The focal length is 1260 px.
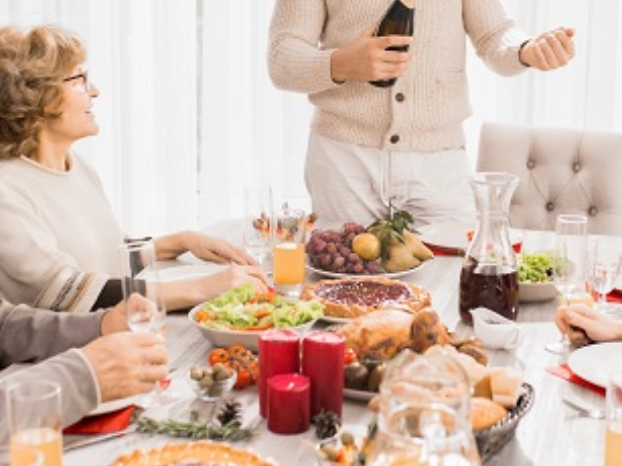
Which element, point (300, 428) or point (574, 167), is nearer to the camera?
point (300, 428)

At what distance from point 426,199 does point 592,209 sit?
52 centimetres

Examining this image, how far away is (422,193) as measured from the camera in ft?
10.0

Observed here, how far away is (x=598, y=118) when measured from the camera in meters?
3.87

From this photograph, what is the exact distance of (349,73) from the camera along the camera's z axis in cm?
278

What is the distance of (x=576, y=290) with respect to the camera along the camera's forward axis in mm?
2032

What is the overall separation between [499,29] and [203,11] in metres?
1.49

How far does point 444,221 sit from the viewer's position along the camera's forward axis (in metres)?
2.85

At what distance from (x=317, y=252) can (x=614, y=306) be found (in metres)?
0.57

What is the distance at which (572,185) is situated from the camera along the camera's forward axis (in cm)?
328

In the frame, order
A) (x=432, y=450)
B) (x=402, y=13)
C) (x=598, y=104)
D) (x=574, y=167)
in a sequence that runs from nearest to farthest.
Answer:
(x=432, y=450), (x=402, y=13), (x=574, y=167), (x=598, y=104)

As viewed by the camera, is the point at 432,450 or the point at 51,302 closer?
the point at 432,450

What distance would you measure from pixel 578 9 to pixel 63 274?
7.24 feet

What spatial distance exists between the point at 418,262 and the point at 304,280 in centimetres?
22

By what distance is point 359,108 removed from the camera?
9.95ft

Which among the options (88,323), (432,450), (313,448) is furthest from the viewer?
(88,323)

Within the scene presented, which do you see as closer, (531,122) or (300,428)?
(300,428)

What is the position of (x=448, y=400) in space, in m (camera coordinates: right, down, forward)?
(0.13, 0.16, 1.19)

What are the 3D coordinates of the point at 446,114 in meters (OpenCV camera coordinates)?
(0.33, -0.29, 3.07)

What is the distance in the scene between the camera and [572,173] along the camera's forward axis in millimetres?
3283

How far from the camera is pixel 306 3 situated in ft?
9.92

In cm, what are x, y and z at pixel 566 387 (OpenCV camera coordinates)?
(36, 22, 178)

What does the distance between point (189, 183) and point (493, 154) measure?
150cm
